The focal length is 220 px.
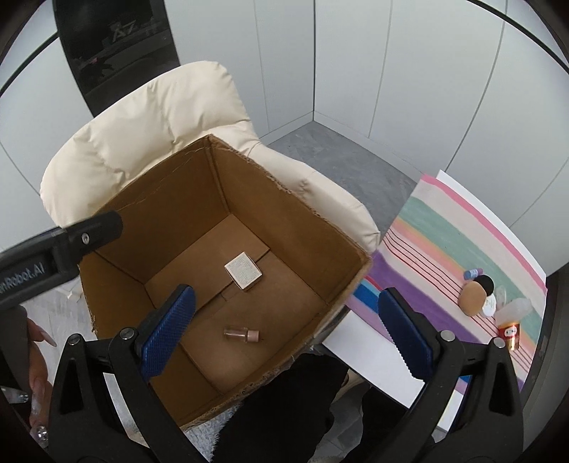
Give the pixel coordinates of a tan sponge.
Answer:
[471,298]

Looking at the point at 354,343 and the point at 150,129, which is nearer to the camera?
the point at 354,343

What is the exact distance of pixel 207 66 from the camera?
363 millimetres

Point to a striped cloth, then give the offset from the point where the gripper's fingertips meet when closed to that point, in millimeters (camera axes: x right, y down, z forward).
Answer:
[444,228], offset (354, -28, 267)

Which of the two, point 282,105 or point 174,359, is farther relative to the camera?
point 282,105

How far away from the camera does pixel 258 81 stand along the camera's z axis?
883 millimetres

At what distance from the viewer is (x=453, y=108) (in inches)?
24.23

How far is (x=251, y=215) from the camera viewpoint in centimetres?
38.3

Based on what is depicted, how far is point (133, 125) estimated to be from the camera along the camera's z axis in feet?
1.11

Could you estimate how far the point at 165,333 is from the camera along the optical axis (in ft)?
0.24

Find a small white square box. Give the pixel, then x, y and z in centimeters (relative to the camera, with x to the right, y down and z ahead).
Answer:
[243, 270], at (-6.9, 7.5, 35.2)

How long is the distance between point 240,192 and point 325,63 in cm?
107.8

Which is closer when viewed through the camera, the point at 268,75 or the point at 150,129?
the point at 150,129

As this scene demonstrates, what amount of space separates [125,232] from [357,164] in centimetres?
111.5

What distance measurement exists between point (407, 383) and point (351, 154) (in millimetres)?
1145

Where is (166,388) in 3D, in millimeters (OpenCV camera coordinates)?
(-145, 200, 181)

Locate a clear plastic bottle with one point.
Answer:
[514,308]

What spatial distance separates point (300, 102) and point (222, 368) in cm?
132.7

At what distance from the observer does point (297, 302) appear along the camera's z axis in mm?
380

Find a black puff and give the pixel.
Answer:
[485,283]

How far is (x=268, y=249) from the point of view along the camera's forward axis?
427 millimetres

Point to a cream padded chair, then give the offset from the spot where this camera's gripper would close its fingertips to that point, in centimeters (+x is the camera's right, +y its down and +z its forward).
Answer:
(149, 120), offset (-28.6, -25.3, 22.7)

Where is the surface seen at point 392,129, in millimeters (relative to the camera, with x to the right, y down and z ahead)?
(547, -489, 957)
